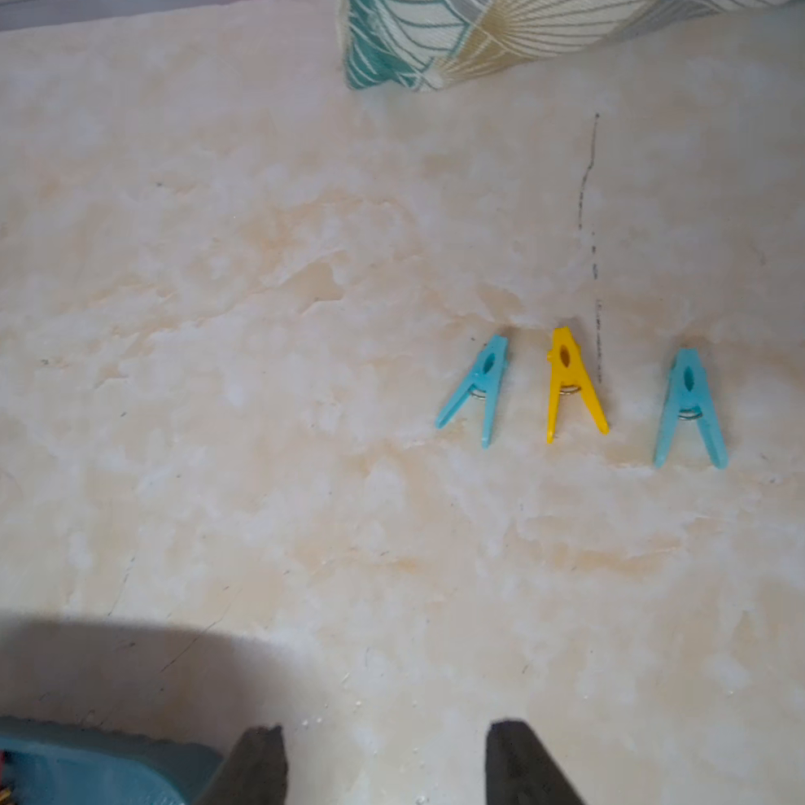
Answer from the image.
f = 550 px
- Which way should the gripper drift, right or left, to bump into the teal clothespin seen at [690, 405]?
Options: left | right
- right
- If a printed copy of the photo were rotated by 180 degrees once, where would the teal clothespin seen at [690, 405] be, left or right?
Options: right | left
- left
